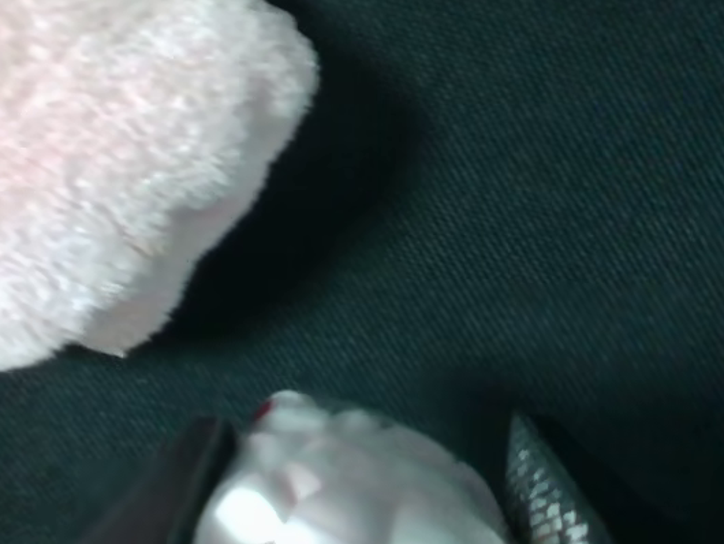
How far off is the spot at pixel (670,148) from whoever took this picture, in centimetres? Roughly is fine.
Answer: 21cm
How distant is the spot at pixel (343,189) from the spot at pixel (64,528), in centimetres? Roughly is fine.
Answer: 12cm
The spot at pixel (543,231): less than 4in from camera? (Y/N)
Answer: N
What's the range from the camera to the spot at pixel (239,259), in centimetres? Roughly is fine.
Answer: 21cm
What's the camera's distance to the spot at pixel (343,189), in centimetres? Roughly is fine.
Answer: 21cm
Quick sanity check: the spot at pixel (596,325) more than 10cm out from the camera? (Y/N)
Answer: Y
